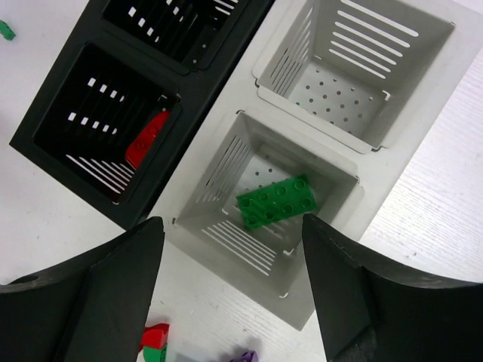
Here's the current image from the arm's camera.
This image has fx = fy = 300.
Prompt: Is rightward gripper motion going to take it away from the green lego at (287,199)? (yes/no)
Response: No.

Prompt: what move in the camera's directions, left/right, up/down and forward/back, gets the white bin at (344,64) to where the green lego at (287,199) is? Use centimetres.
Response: 4.7 left; 11.3 down; 0.8 forward

